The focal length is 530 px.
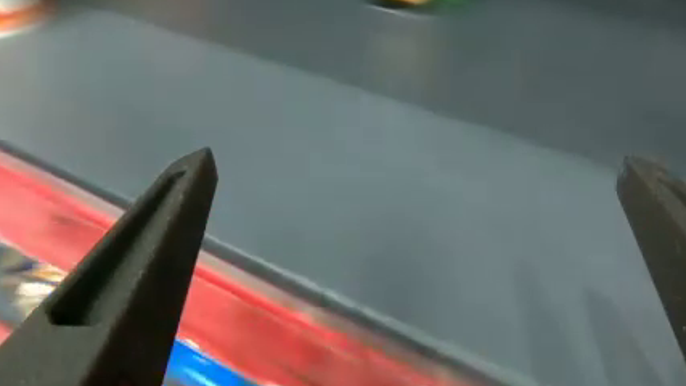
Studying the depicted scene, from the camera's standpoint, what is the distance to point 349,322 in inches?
8.20

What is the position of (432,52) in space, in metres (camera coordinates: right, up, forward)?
(0.057, 0.089, 0.330)

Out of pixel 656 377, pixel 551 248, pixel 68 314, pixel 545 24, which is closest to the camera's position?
pixel 68 314

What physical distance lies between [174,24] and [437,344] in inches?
10.92

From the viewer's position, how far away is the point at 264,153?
0.876ft

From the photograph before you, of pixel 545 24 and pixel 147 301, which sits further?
pixel 545 24

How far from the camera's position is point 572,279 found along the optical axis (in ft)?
0.689

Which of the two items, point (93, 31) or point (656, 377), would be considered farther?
point (93, 31)

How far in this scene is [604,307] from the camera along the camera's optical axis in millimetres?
200

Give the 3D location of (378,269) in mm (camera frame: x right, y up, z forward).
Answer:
(15, -31, 217)

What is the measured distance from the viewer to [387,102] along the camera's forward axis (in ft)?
0.967

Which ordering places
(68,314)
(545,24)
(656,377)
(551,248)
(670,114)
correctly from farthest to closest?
(545,24), (670,114), (551,248), (656,377), (68,314)

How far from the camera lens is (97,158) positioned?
0.268 meters

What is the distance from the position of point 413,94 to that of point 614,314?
16.0cm

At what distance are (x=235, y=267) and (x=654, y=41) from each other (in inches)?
12.19

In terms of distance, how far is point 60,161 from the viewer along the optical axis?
0.875 feet

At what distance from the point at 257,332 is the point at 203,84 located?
15.2 centimetres

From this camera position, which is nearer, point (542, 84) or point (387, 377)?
point (387, 377)

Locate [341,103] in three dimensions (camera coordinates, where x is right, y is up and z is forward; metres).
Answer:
(-0.001, 0.050, 0.294)

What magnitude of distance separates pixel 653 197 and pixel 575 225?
0.132 metres

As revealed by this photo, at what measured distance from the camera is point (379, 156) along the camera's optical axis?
0.264 m

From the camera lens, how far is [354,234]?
230 millimetres

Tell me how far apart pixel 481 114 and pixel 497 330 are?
0.131 meters
